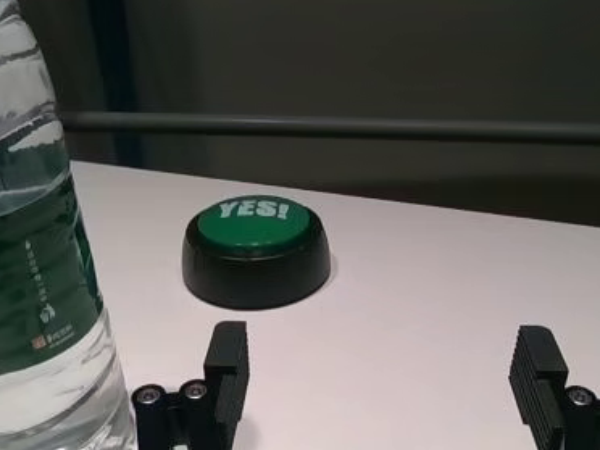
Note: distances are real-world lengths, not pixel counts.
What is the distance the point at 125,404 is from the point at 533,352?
0.580ft

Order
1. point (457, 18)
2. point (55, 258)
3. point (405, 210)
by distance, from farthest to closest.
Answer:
1. point (457, 18)
2. point (405, 210)
3. point (55, 258)

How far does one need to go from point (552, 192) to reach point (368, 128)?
34.8 cm

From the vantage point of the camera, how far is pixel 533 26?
82.4 centimetres

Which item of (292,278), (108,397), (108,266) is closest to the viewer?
(108,397)

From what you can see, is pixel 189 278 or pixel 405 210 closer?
pixel 189 278

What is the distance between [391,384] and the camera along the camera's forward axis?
298 mm

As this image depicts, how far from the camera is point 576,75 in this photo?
2.760 feet

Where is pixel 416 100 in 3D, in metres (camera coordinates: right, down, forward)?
(0.167, -0.176, 0.909)

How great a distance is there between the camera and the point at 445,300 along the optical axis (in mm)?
357

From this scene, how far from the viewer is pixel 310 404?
289 mm

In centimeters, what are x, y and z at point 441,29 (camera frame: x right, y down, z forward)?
(18.9, -26.0, 85.3)

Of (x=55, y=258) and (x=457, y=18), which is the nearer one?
(x=55, y=258)

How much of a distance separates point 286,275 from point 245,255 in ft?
0.082

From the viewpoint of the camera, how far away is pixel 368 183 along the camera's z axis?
3.261 ft

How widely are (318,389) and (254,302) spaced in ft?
0.248

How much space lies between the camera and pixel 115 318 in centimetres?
35.5

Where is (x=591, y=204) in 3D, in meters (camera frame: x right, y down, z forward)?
(0.435, -0.032, 0.927)

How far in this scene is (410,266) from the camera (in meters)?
0.391

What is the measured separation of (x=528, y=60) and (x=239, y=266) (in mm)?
651

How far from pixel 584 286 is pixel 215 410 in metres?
0.286

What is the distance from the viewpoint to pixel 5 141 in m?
0.190

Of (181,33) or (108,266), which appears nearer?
(108,266)
